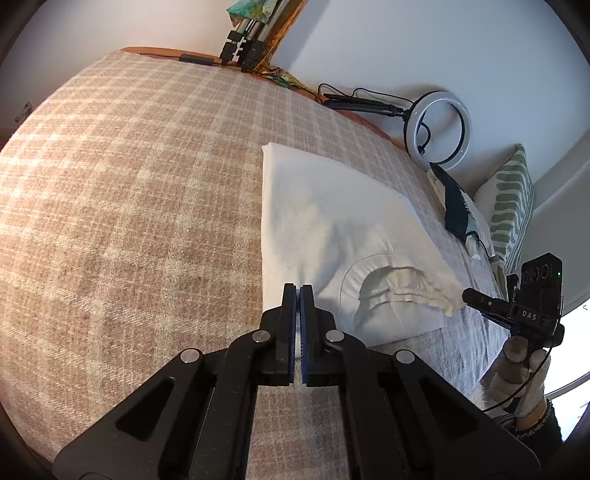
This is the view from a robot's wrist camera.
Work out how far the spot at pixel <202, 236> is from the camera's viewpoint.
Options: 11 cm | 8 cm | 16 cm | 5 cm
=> 16 cm
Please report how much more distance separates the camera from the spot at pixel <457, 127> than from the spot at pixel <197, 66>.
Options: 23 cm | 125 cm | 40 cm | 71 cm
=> 23 cm
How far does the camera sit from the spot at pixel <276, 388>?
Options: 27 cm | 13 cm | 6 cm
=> 13 cm
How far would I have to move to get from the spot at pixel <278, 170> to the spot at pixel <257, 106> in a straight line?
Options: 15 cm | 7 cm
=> 15 cm
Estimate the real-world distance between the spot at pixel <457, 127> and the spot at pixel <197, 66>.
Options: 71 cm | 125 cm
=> 71 cm
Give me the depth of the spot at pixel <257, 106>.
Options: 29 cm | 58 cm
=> 29 cm
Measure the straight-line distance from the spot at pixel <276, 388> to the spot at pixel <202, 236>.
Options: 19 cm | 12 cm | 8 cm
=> 12 cm
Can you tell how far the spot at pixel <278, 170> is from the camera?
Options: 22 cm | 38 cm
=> 22 cm
